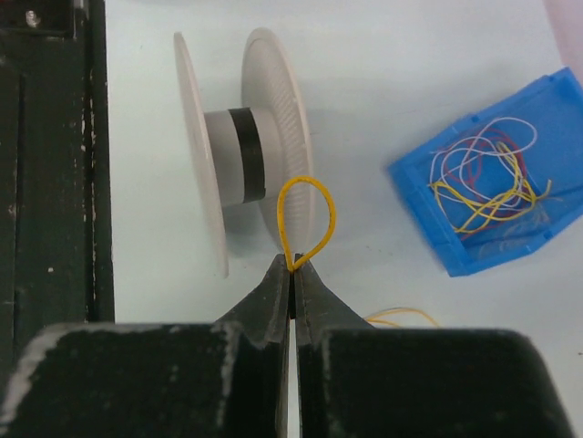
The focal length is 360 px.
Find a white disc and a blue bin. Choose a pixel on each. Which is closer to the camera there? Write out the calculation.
White disc: at (270, 84), depth ≈ 28.7 cm
Blue bin: at (549, 104), depth ≈ 45.1 cm
Depths: 28.7 < 45.1
Closer: white disc
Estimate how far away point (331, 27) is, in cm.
49.2
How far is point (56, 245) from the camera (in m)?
0.351
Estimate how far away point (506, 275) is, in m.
0.472
